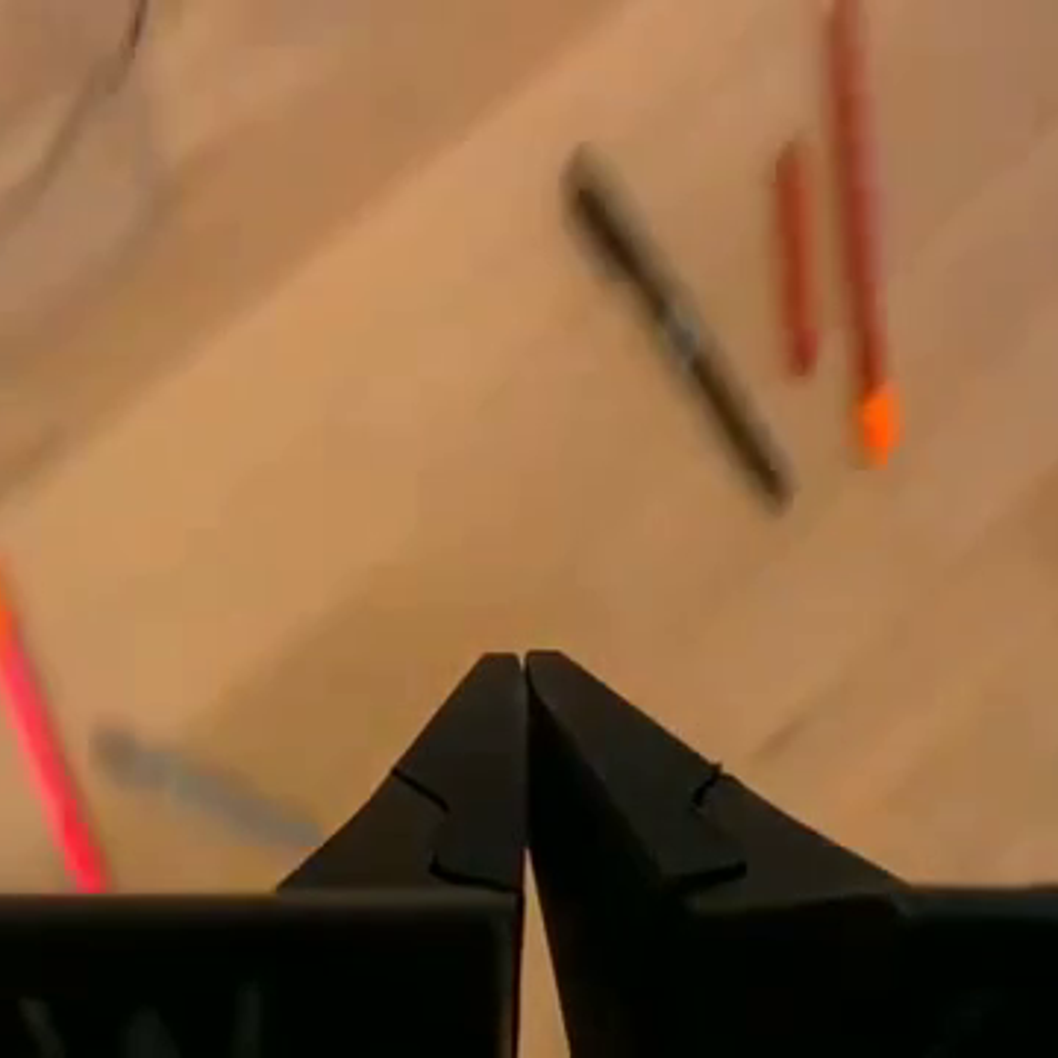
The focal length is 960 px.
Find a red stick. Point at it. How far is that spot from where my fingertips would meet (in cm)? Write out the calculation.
Where the fingertips would meet: pixel (514, 705), depth ≈ 11.0 cm
Red stick: pixel (792, 166), depth ≈ 35.3 cm
Forward = object depth - fingertip depth = 35.3 - 11.0 = 24.3 cm
Right of the fingertips ≈ 12.7 cm
Down from the fingertips ≈ -15.8 cm
Straight-line distance = √(forward² + right² + down²) = √(24.3² + 12.7² + (-15.8)²) = 31.6 cm
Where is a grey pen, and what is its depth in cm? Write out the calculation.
Pixel: (598, 201)
Opposite edges: (569, 163), (787, 498)
Size in pixels = √((787 - 569)² + (498 - 163)²) = 400 px
Physical size ≈ 14.6 cm
Depth = focal length · physical size / size in pixels = 960 · 14.6 / 400 = 35.0 cm
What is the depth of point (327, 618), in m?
0.327
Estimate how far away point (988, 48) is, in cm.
36.7
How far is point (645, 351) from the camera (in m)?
0.345
